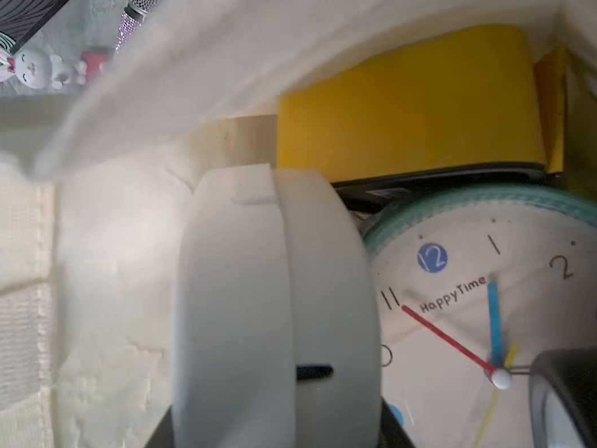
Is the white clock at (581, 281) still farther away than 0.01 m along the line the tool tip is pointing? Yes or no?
Yes.

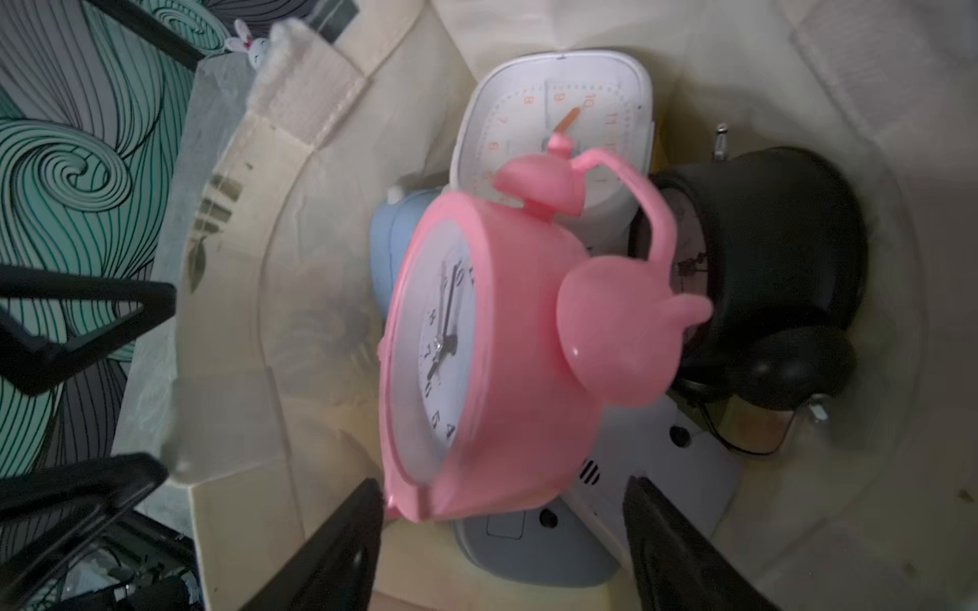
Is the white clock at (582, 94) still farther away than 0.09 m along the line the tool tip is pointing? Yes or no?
Yes.

